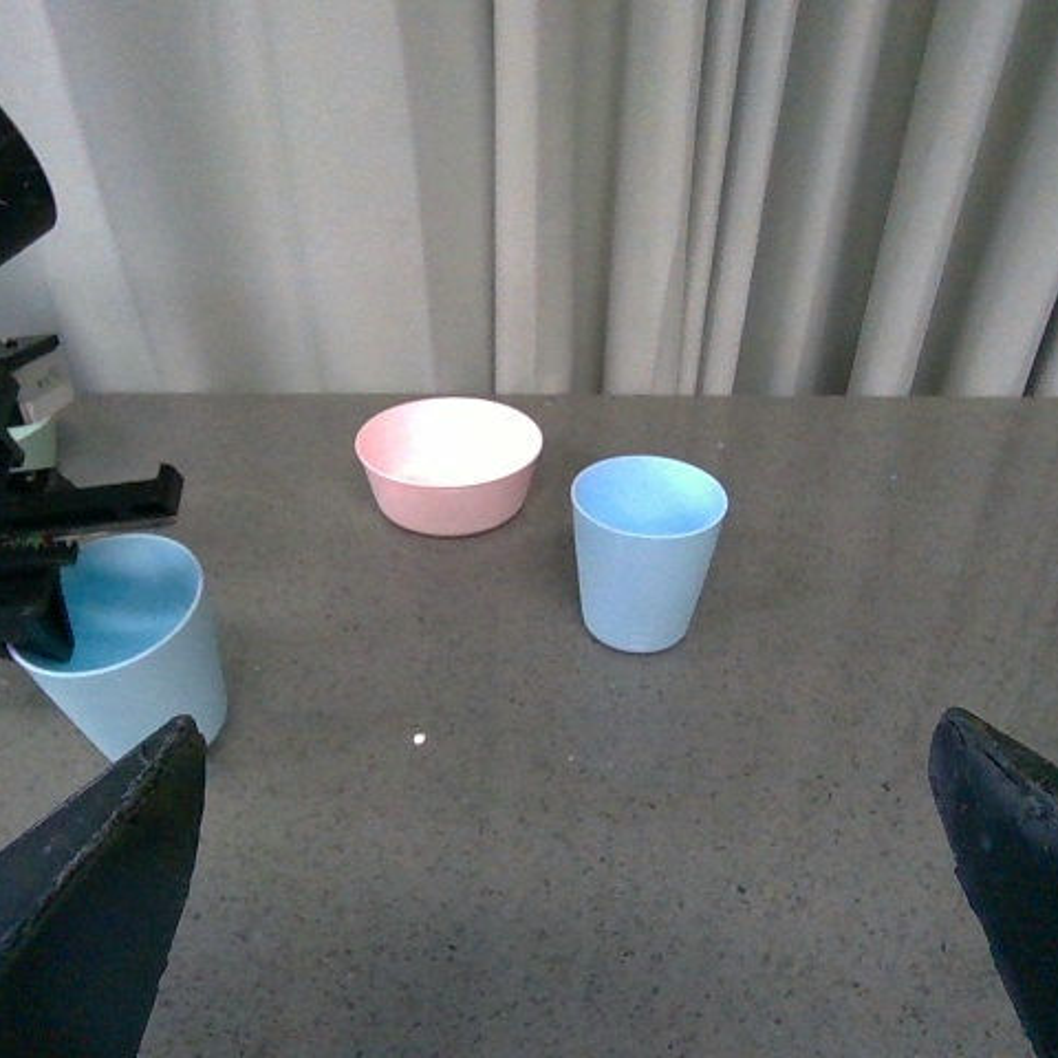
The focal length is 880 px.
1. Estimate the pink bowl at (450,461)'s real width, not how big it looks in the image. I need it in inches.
4.5 in wide.
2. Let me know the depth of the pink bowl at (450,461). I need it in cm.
It's about 62.4 cm away.
